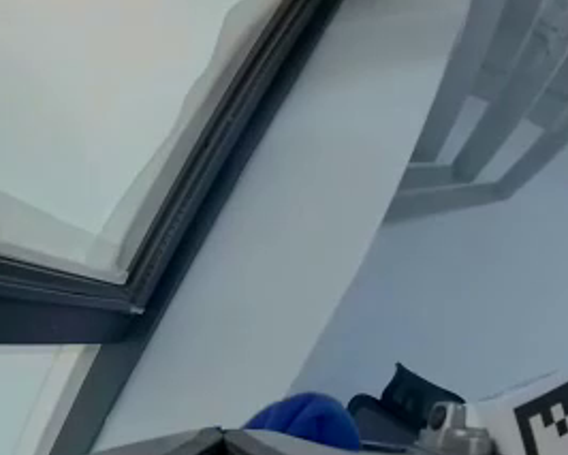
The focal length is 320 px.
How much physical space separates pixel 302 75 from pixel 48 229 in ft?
1.783

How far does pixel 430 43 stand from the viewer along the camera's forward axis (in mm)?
617

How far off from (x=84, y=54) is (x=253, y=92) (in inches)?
12.16

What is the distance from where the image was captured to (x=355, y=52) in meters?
0.637

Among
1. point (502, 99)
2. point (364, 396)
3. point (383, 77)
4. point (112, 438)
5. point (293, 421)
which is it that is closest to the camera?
point (293, 421)

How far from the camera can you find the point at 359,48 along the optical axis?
0.639 m

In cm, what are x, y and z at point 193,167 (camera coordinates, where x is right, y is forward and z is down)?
(-15.3, 53.7, -10.5)

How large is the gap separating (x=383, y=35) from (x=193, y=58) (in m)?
0.402

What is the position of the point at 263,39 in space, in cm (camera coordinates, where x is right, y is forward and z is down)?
(-2.9, 59.6, -36.8)

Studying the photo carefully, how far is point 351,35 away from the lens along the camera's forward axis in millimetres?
655

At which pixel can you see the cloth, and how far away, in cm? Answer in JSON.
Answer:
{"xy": [297, 419], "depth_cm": 16.7}

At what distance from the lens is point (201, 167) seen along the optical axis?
1.762 feet

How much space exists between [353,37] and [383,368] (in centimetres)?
130.4

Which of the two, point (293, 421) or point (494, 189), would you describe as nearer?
point (293, 421)

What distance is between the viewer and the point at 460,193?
1.604m

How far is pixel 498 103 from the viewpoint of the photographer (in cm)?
110.0

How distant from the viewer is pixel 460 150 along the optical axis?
147.3 cm

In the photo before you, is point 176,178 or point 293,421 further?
point 176,178
